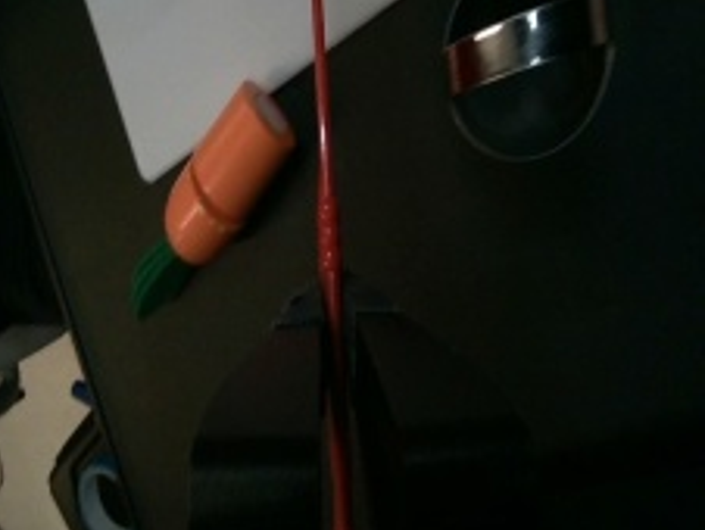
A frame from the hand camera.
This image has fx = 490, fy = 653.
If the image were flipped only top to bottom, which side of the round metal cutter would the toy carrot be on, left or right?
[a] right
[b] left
b

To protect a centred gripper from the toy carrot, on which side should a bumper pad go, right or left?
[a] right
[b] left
b

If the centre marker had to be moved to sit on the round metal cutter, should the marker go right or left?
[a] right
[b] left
a

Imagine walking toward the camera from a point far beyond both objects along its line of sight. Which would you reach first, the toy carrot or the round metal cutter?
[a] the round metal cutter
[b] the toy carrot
b

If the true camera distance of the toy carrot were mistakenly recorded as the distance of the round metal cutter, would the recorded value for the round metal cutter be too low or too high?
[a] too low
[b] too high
b

